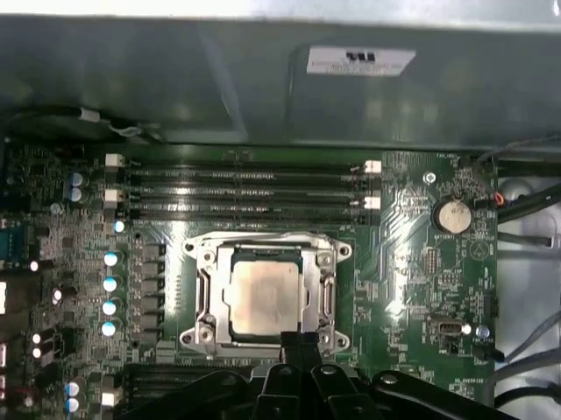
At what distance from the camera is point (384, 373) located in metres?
0.111

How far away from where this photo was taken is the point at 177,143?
0.212m

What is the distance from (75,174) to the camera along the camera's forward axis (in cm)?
20.3

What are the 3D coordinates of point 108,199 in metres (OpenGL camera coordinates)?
(-0.095, 0.008, -0.193)

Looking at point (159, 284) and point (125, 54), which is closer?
point (125, 54)

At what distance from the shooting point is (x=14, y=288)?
18.7 centimetres

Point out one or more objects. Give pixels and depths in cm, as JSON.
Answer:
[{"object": "silver cpu cover", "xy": [204, 294], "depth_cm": 20.6}, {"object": "coin battery", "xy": [455, 213], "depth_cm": 20.8}, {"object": "grey case wall", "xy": [263, 79], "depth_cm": 11.9}]

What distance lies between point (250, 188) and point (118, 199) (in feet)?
0.245

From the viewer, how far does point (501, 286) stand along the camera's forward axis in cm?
22.7

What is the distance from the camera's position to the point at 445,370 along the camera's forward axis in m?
0.213

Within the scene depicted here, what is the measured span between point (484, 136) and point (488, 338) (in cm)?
12.3

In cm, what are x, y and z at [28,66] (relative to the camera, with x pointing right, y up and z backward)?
(-8.5, 5.0, -11.7)

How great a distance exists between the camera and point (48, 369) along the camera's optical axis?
0.663ft

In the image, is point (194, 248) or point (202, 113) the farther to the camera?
point (194, 248)

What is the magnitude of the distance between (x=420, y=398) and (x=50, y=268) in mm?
210

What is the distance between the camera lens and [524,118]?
15.1 centimetres

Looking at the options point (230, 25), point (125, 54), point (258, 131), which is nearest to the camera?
point (230, 25)

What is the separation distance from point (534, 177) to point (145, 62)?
246mm
